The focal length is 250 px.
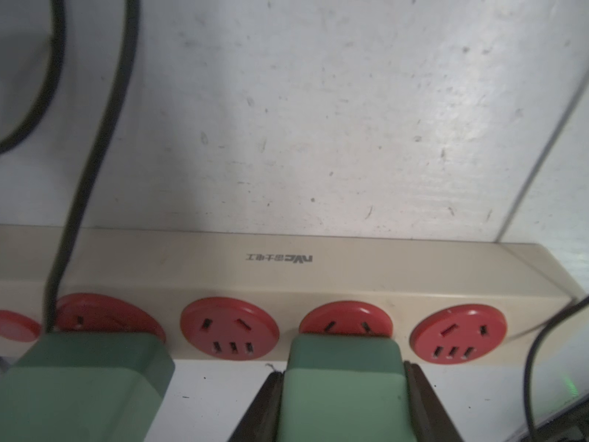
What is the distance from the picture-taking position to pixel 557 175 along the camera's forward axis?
3.49 inches

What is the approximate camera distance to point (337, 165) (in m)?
0.091

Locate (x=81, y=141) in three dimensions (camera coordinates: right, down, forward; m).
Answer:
(-0.073, -0.026, 0.092)

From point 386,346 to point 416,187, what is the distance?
0.059 meters

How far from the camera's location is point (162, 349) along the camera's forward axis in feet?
0.352

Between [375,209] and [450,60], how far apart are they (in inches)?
2.01

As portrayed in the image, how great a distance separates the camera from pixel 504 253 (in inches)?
4.06

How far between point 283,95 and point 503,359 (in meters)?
0.146

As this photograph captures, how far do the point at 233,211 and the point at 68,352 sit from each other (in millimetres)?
78

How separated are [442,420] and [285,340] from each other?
2.43 inches

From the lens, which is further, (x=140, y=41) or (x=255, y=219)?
(x=255, y=219)

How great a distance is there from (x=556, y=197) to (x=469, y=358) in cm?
7.4

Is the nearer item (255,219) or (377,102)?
(377,102)

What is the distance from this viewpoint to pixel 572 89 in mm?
73

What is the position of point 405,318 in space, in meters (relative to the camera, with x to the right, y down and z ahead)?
(0.046, 0.038, 0.098)

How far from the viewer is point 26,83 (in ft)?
0.269

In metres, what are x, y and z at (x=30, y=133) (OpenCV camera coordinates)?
(-0.088, -0.027, 0.091)

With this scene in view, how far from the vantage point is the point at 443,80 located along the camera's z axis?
7.4 centimetres

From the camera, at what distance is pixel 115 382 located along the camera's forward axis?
9.0cm

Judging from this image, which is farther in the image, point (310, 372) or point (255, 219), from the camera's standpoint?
point (255, 219)

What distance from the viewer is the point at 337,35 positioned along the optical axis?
2.76 inches
